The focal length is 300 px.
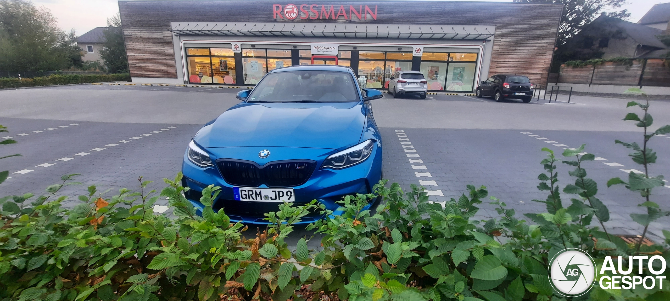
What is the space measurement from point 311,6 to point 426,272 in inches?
977

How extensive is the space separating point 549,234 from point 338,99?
332 cm

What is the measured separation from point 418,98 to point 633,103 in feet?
59.5

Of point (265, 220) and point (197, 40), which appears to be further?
point (197, 40)

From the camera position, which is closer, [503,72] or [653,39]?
[503,72]

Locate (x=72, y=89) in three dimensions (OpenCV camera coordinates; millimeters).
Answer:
(-18429, -4284, 21125)

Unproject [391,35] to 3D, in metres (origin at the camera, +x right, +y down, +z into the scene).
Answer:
(4.28, -8.71, 22.88)

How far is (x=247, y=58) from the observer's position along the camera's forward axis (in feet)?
81.5

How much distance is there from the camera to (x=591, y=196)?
3.88 feet

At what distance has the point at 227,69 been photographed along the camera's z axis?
2542cm

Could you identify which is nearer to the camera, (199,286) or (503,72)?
(199,286)

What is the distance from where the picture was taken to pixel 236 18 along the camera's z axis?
23.7 metres

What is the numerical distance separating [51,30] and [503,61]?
1953 inches

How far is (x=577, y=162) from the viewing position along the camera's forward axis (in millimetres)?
1257

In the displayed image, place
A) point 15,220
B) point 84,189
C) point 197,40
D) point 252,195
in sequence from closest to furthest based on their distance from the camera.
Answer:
point 15,220
point 252,195
point 84,189
point 197,40

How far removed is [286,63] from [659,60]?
26451 mm

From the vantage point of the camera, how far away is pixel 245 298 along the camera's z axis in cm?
123

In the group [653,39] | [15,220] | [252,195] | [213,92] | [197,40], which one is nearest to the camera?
[15,220]

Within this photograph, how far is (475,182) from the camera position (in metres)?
4.55

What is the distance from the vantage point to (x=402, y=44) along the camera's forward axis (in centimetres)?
2317

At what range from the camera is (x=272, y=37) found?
24.1 m

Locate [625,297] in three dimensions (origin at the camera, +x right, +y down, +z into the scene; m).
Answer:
(0.75, 0.38, 0.78)

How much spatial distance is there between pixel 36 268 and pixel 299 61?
2460 centimetres
